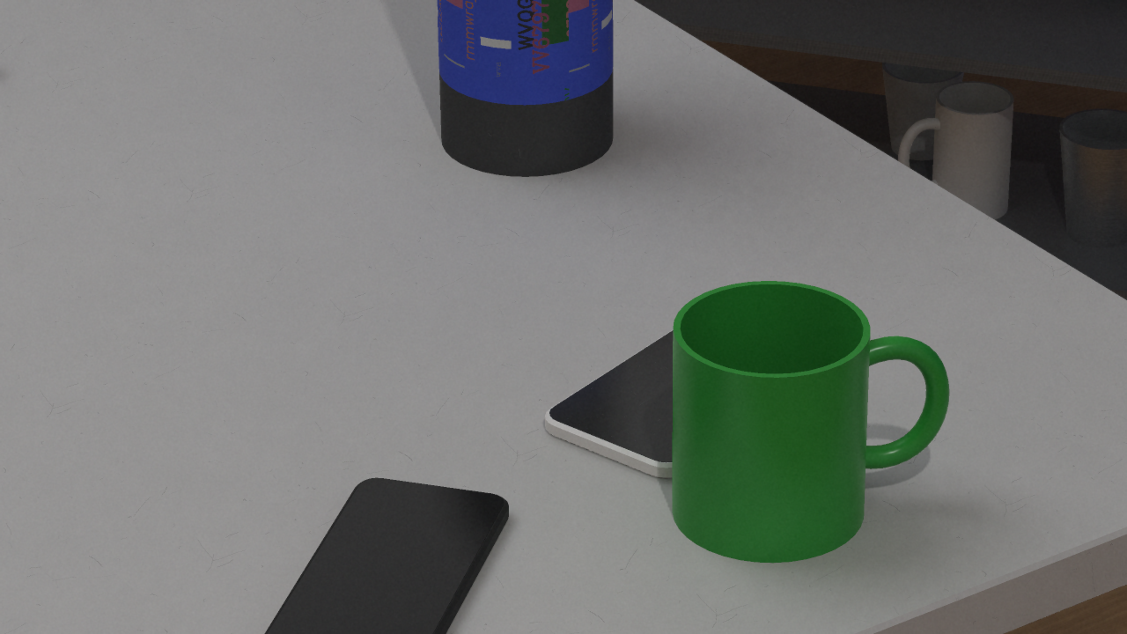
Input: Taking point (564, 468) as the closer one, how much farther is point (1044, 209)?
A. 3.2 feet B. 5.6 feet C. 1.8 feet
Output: B. 5.6 feet
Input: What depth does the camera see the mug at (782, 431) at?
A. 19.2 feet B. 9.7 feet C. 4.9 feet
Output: C. 4.9 feet
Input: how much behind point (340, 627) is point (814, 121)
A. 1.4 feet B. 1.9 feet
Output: A. 1.4 feet
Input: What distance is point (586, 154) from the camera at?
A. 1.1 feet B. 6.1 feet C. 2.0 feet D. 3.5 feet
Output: B. 6.1 feet
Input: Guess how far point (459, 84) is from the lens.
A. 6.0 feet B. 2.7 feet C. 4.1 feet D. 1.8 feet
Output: A. 6.0 feet
